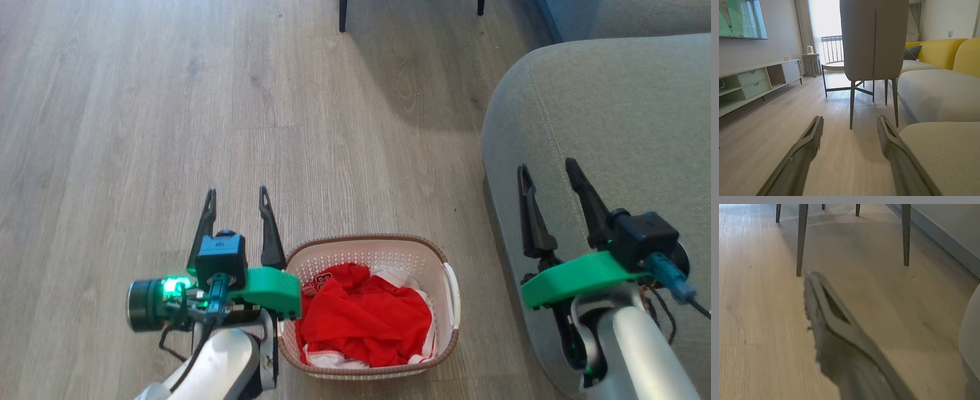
(1) If I'm looking through this camera, how far away is the surface at <974, 244> in centimeters? Round it. Use a full sentence.
Solution: Relative to the camera, the surface at <974, 244> sits at a depth of 115 centimeters.
(2) Estimate depth: the surface at <906, 314>. Give it in centimeters. Round it. Use a full sentence.
Solution: The z-distance from the camera to the surface at <906, 314> is 104 centimeters.
(3) Need depth of the surface at <846, 207> from the camera. Give it in centimeters. Round it. Use a full sentence.
Solution: In camera coordinates, the surface at <846, 207> has a depth of 173 centimeters.
(4) Of the surface at <950, 277> and the surface at <779, 368>, which lies nearer to the camera? Use a full sentence.
Solution: The surface at <950, 277> and the surface at <779, 368> differ in depth, and the closer of them is the surface at <779, 368>.
(5) What's the spatial distance between the surface at <906, 314> and the surface at <763, 242> in centimeters? Round it. Use a full sentence.
Solution: Measured point to point, the surface at <906, 314> and the surface at <763, 242> are 67 centimeters apart.
(6) How far is the surface at <763, 242> from where the picture was taken in centimeters? Round it. Use a full sentence.
Solution: The distance from the camera to the surface at <763, 242> is 136 centimeters.
(7) The surface at <863, 246> is how far from the camera in centimeters? Round it. Use a full sentence.
Solution: The image puts the surface at <863, 246> at a depth of 138 centimeters.
